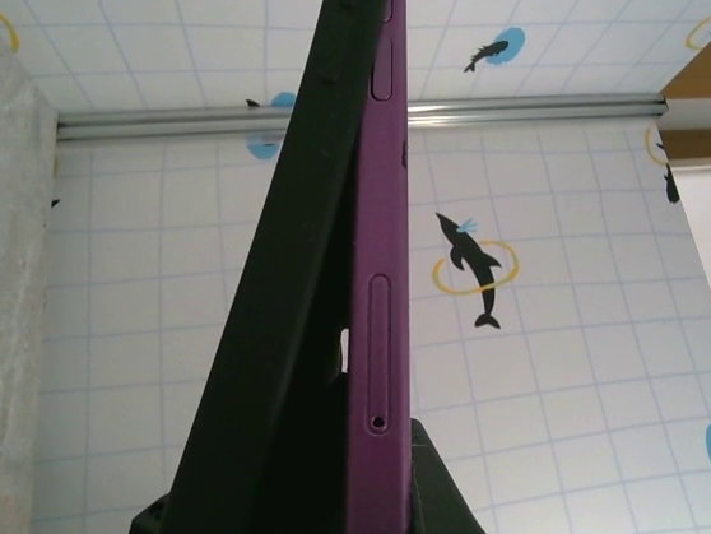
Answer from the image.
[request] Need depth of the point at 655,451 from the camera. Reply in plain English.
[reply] Along the camera's viewing axis, the point at 655,451 is 67.7 centimeters out.
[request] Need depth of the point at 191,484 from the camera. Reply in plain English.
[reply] Along the camera's viewing axis, the point at 191,484 is 6.5 centimeters out.
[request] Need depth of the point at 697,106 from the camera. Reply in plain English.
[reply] Along the camera's viewing axis, the point at 697,106 is 127.2 centimeters out.
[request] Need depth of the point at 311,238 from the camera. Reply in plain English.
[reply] Along the camera's viewing axis, the point at 311,238 is 7.2 centimeters out.
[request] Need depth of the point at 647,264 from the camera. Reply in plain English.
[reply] Along the camera's viewing axis, the point at 647,264 is 77.0 centimeters out.
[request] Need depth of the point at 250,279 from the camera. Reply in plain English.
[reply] Along the camera's viewing axis, the point at 250,279 is 7.2 centimeters out.
